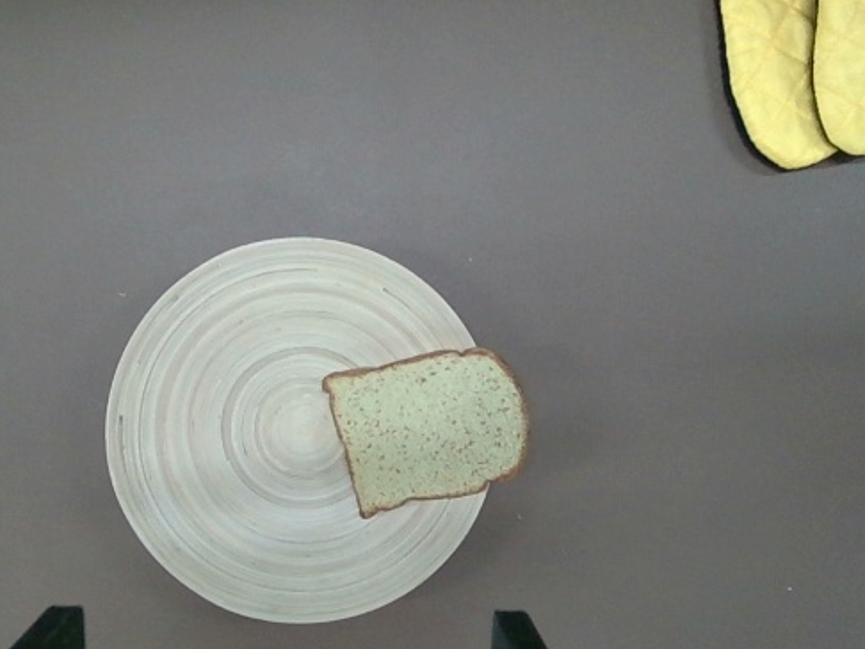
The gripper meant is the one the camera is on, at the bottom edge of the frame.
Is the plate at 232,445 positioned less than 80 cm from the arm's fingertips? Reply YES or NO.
YES

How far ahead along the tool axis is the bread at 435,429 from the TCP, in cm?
34.9 cm

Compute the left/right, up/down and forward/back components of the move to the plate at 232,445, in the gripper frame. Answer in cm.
7.2 cm to the left, 3.7 cm down and 38.6 cm forward

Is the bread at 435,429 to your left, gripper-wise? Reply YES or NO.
NO

